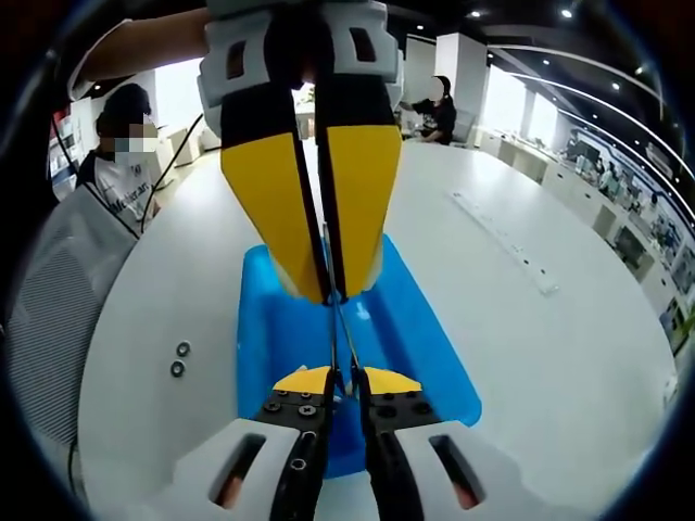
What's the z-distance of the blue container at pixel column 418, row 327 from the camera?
about 5.9 inches
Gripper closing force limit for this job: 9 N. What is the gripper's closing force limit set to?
The closing force limit is set to 9 N.
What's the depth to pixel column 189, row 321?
about 6.9 inches
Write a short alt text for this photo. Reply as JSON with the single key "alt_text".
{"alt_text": "Fisheye view of yellow-tipped grippers above a white table in a bright office, with people in the background."}
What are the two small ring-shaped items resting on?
the white table
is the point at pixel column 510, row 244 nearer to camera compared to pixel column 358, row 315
no
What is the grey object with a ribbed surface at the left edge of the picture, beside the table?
a chair back
